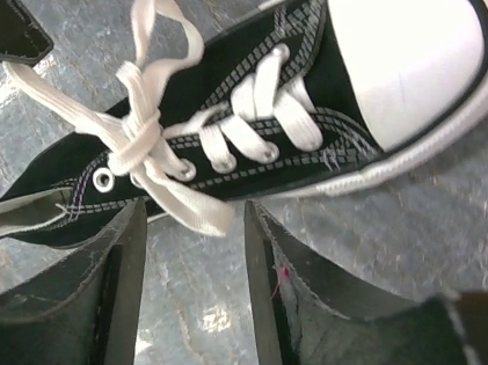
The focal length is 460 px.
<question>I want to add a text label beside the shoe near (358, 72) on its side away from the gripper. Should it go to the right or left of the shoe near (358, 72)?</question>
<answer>right</answer>
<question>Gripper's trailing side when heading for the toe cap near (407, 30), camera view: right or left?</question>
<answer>left</answer>
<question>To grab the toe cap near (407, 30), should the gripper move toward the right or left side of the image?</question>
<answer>right</answer>
